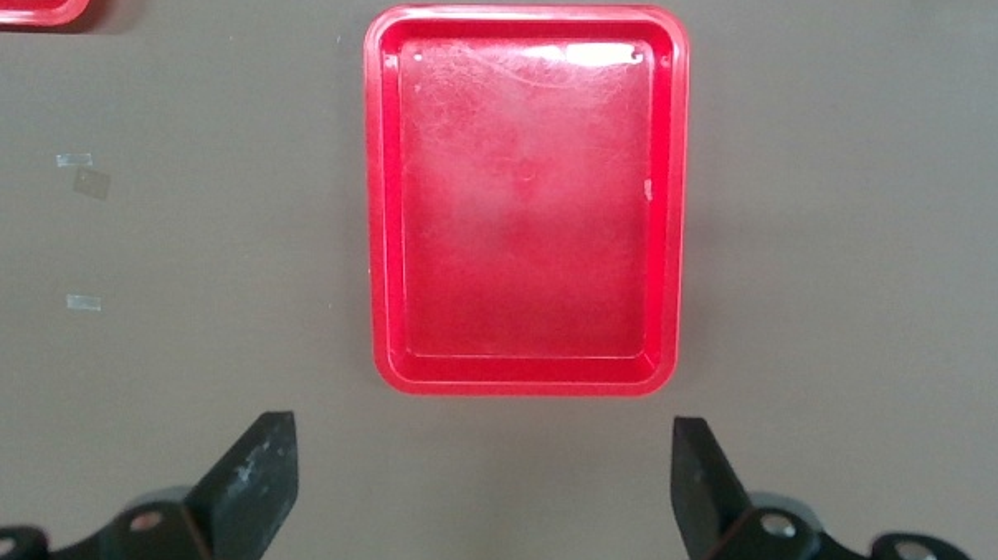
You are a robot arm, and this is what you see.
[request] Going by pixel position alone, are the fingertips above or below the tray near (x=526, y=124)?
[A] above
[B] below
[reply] B
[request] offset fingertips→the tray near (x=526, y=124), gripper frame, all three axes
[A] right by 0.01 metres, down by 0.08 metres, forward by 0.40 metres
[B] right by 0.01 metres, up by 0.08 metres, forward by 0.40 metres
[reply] B
